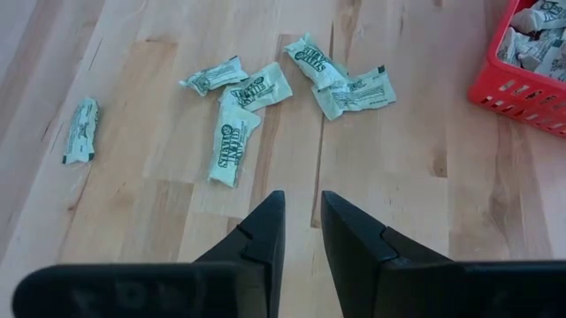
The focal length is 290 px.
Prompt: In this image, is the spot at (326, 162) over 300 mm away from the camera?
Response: no

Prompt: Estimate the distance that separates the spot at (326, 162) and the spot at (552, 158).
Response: My estimate is 146 mm.

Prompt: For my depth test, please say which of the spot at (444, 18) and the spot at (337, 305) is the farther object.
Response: The spot at (444, 18) is the more distant one.

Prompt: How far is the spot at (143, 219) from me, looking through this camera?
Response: It's about 207 mm away.

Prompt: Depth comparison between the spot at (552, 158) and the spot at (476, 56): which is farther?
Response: The spot at (476, 56) is further.

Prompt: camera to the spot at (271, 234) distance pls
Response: The camera is 72 mm from the spot at (271, 234).

